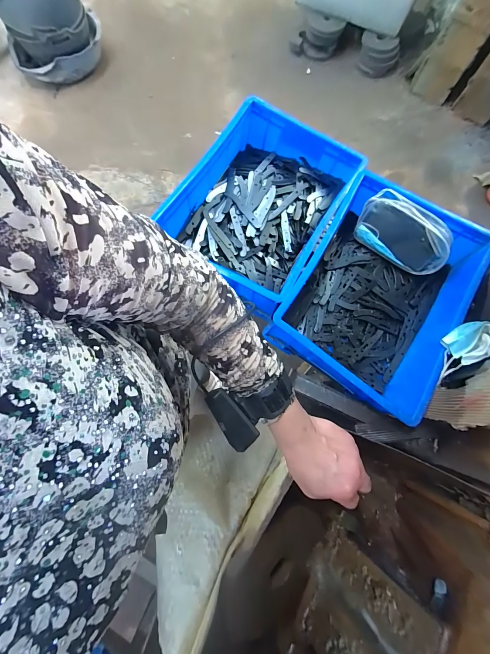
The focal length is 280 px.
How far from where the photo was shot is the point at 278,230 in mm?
646

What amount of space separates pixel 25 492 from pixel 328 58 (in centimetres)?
254.2

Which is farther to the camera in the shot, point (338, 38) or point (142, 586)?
point (338, 38)

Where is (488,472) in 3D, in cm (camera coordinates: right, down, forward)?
(34.5, 20.4, 40.8)

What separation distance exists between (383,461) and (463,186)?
176.9 centimetres

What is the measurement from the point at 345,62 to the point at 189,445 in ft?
7.856

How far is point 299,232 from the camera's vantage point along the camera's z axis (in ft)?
2.087

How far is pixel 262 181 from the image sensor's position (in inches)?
25.23

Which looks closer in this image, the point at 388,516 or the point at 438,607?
the point at 438,607

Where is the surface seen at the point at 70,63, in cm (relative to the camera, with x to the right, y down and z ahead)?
(-97.2, -147.3, 150.7)

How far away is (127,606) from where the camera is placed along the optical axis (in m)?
1.058

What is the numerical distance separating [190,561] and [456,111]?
236.4 centimetres

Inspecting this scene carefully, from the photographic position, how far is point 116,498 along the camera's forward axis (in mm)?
173

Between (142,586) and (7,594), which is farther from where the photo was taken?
(142,586)

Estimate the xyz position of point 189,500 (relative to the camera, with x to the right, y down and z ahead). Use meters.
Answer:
(-0.097, 0.304, 0.508)

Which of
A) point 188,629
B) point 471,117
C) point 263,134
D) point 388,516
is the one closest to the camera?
point 188,629

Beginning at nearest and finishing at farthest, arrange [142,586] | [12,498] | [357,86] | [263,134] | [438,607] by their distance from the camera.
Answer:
[12,498], [438,607], [263,134], [142,586], [357,86]

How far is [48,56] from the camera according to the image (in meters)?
1.458

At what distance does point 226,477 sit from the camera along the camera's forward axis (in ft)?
1.776

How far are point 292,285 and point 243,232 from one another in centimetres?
20.1

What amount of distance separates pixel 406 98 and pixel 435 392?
1968 millimetres

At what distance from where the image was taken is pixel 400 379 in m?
0.621

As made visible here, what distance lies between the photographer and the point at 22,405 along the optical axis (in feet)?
0.426
